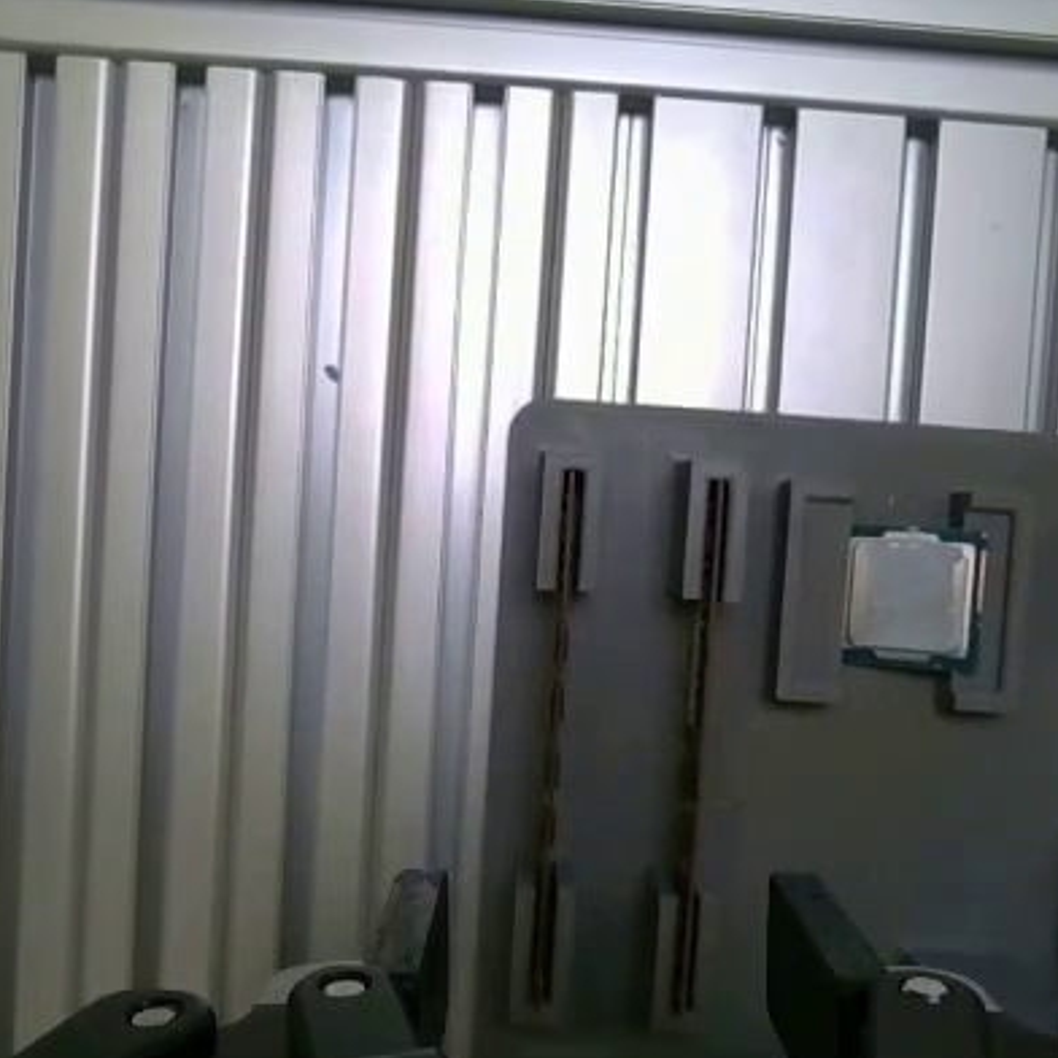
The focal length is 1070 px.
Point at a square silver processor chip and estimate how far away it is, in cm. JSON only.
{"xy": [913, 578], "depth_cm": 27.6}
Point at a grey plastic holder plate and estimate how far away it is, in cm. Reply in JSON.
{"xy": [929, 794], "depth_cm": 28.7}
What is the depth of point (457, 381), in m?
0.286
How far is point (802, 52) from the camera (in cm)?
28.6
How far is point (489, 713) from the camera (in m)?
0.284
